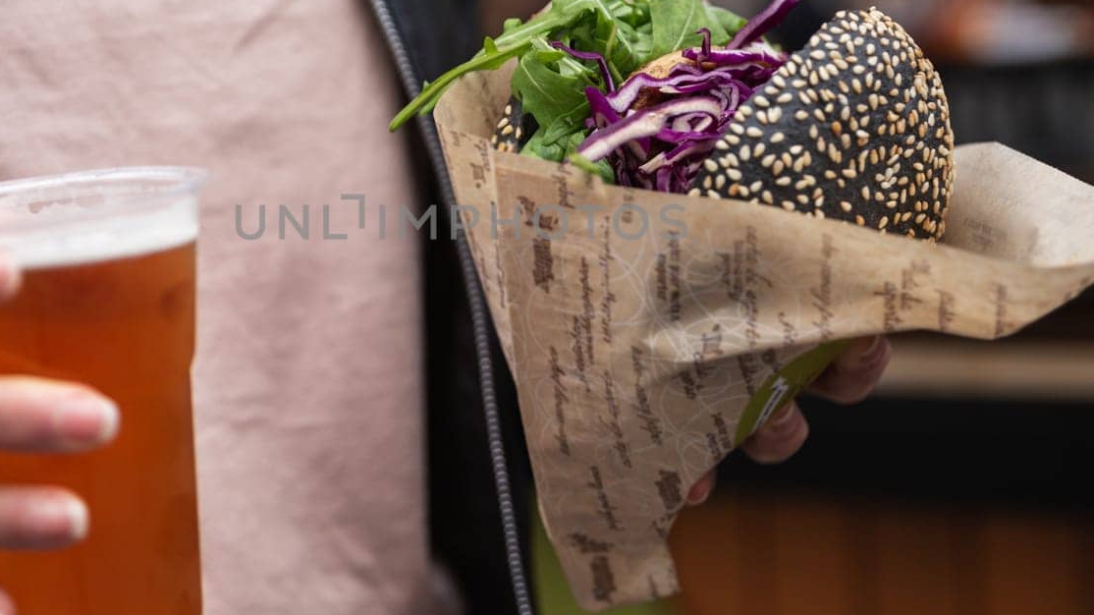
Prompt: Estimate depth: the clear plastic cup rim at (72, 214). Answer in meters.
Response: 0.453 m

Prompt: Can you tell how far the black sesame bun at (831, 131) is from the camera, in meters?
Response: 0.505 m

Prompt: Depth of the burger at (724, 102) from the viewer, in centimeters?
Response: 52.3 cm

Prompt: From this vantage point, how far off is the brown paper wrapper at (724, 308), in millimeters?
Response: 497 mm

